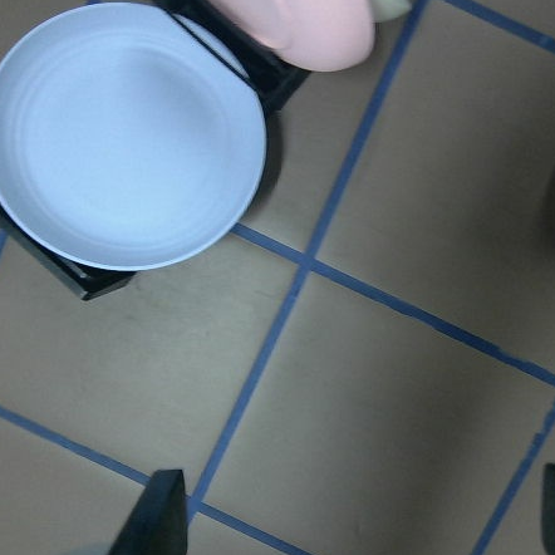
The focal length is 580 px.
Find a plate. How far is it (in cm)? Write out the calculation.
Location: (123, 142)
Opposite edges: (13, 49), (222, 235)
Apparent size = √((222 - 13)² + (235 - 49)²) = 280 px
Real size ≈ 20.1 cm
Depth = focal length × real size / apparent size = 580 × 20.1 / 280 = 41.6 cm
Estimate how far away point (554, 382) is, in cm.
49.5
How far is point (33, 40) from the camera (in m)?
0.422
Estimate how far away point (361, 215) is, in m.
0.486
